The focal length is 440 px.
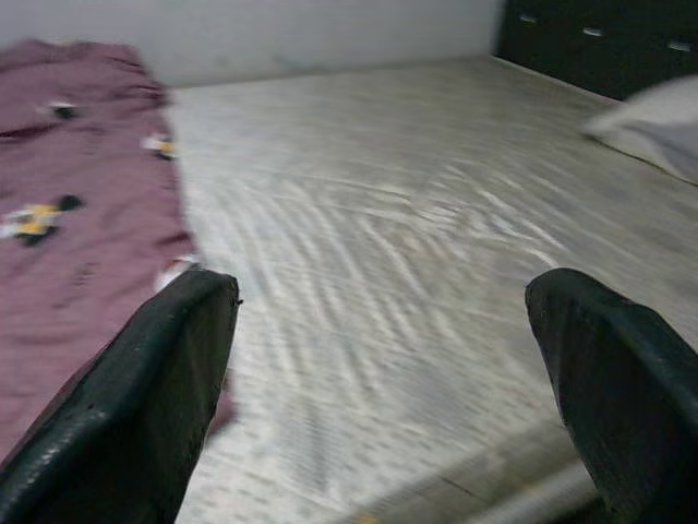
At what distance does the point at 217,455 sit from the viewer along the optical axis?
1.396 ft

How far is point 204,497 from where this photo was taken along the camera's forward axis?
39.4cm

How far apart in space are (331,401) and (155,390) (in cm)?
43.6

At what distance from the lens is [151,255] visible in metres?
0.635

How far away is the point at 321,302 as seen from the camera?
1.955 ft

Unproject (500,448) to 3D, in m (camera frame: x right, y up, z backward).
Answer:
(0.150, -0.188, -0.438)

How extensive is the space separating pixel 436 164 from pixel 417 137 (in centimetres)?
14.2

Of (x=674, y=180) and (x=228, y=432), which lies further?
(x=674, y=180)

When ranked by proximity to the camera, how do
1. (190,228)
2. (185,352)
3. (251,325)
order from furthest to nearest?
1. (190,228)
2. (251,325)
3. (185,352)

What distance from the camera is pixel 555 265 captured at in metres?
0.662

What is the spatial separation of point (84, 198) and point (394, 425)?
65.5cm

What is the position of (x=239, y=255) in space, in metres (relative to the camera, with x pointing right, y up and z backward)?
(-0.166, 0.004, -0.675)

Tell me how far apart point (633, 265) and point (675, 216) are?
209 mm

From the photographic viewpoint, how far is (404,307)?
1.939 ft

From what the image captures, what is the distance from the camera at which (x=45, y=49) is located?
1.115 metres

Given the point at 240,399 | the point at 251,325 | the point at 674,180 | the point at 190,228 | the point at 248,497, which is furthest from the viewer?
the point at 674,180

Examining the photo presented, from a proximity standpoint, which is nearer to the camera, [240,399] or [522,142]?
[240,399]

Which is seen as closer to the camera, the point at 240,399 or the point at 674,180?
the point at 240,399

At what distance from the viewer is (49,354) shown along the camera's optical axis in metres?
0.498

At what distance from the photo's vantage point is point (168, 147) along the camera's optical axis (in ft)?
3.101

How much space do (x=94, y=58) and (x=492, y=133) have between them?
1.020m

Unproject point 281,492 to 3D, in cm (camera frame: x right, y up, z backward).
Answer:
(-6.0, -21.1, -39.8)

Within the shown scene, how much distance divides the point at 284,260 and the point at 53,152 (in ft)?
1.905
